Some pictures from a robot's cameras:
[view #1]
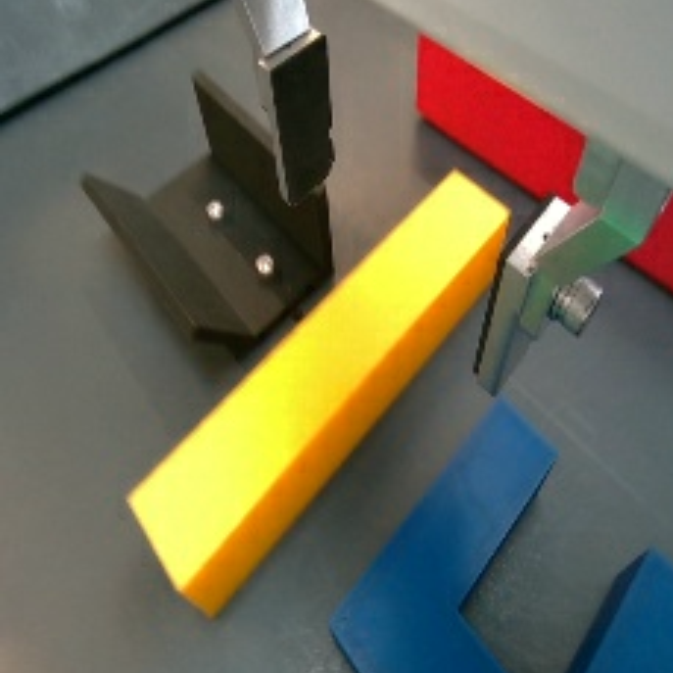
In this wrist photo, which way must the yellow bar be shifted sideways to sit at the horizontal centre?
right

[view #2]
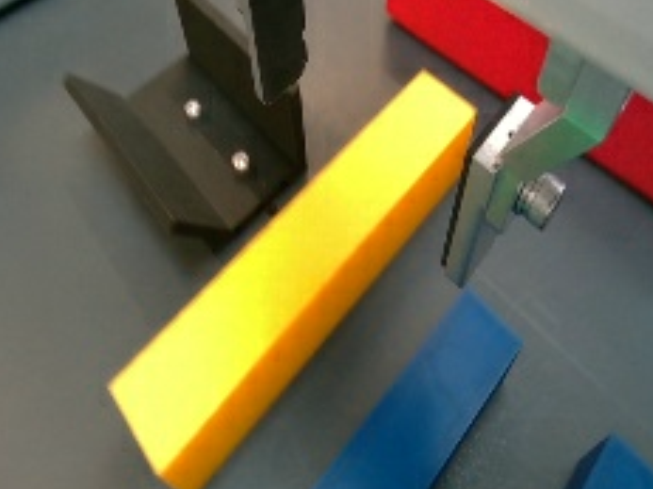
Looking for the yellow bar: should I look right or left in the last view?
left

